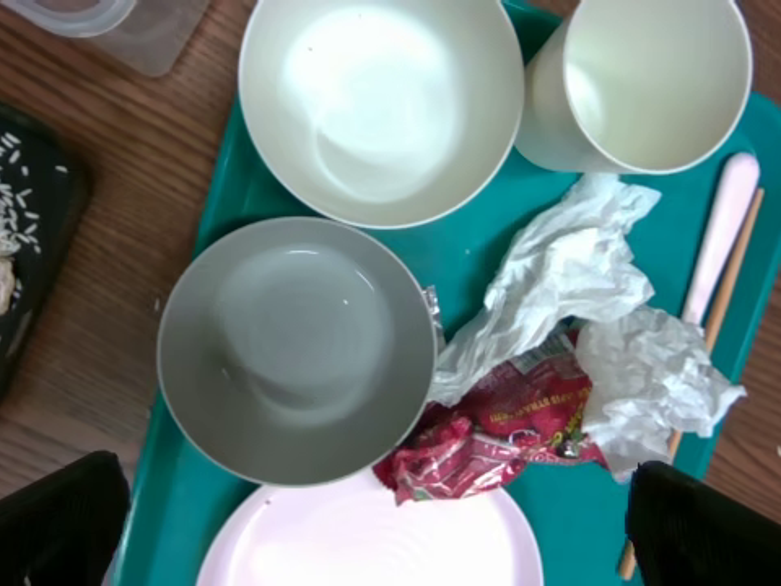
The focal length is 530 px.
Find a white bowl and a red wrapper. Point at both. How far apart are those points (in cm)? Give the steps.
White bowl: pixel (381, 106), depth ≈ 26.2 cm
Red wrapper: pixel (490, 438), depth ≈ 24.1 cm
Difference across the image ≈ 16.7 cm
Depth difference = 26.2 - 24.1 = 2.1 cm
Total distance = sqrt(difference across the image^2 + depth difference^2) = sqrt(16.7^2 + 2.1^2) = 16.8 cm
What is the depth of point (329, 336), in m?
0.27
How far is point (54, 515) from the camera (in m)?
0.07
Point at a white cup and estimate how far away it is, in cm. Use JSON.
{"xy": [656, 82], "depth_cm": 23.0}
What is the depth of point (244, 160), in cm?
25.3
